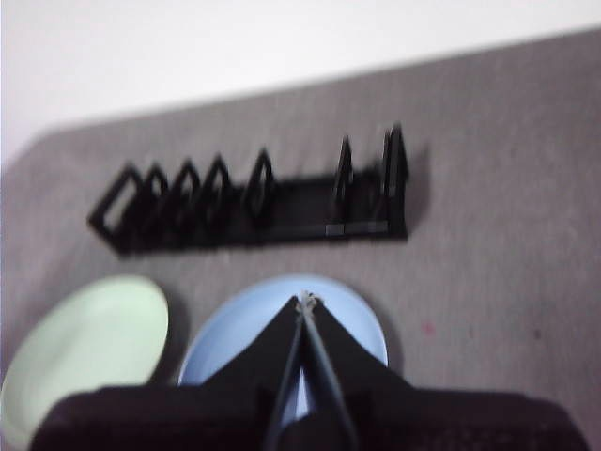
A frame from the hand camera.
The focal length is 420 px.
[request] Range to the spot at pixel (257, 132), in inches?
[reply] Around 28.5 in
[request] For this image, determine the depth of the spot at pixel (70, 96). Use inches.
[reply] Around 36.9 in
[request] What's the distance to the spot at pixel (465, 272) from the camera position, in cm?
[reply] Around 42.3 cm
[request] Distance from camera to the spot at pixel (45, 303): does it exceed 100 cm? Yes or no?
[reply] No
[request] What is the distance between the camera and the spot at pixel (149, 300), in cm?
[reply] Around 50.6 cm
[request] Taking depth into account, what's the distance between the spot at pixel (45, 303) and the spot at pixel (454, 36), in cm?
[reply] Around 74.5 cm
